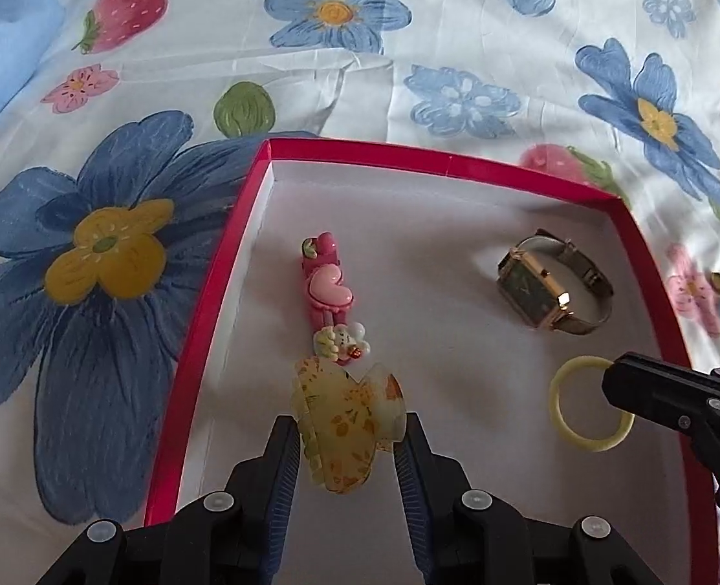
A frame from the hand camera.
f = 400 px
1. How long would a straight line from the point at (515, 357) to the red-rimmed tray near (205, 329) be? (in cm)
13cm
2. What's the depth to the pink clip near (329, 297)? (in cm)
16cm
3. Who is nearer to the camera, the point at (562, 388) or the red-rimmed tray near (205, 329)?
the red-rimmed tray near (205, 329)
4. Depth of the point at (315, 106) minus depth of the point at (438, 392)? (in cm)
14cm
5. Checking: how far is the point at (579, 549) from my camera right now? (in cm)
6cm
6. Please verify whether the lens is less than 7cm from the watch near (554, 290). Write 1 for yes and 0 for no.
0
